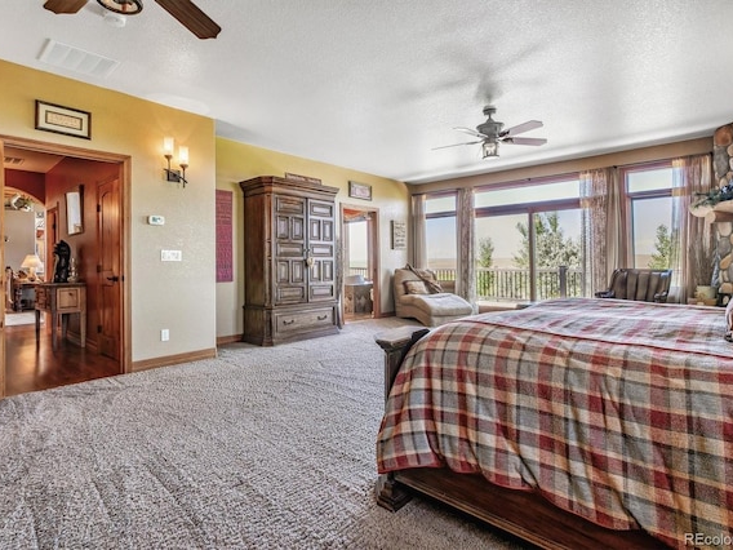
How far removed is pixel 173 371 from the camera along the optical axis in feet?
12.5

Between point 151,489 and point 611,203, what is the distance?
6775 millimetres

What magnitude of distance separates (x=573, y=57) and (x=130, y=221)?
422 cm

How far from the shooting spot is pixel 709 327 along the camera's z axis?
6.05 ft

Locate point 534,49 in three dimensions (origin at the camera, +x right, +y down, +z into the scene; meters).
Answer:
(1.31, -1.76, 3.12)

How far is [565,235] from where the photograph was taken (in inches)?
269

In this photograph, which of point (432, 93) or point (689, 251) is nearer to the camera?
point (432, 93)

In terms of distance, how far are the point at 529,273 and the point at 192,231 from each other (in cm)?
566

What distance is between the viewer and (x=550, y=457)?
132 cm

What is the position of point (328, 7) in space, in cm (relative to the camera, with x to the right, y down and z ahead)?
(-25, -174, 256)

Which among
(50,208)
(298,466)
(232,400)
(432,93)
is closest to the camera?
(298,466)

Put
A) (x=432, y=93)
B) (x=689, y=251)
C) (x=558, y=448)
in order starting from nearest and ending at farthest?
(x=558, y=448), (x=432, y=93), (x=689, y=251)

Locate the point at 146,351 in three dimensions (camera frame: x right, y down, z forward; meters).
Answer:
(-2.21, 0.77, 3.89)

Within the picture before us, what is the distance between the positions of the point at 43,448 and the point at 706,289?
6843 mm

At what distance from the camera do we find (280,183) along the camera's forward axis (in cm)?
522

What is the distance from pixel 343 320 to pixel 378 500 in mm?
5301

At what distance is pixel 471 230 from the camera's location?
24.9 ft

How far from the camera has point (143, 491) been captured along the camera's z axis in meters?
1.79

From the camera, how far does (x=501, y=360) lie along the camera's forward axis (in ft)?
4.83

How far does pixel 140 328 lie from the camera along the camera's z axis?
12.6 feet

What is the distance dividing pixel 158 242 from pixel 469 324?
347 cm

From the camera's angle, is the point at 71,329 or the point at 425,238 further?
the point at 425,238
